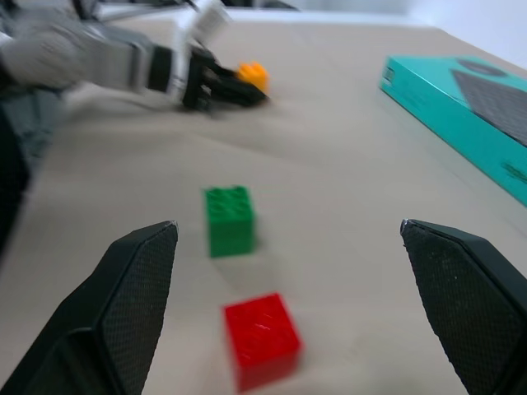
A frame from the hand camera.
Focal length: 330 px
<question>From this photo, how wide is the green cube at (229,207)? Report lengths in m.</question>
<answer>~0.029 meters</answer>
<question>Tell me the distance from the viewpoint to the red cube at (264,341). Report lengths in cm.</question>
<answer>~14.1 centimeters</answer>
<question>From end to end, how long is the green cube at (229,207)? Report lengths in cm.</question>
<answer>~4.5 centimeters</answer>
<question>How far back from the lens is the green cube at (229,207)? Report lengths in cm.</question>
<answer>~20.6 centimeters</answer>
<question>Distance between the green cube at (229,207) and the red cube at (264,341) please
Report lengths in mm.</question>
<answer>~89 millimeters</answer>
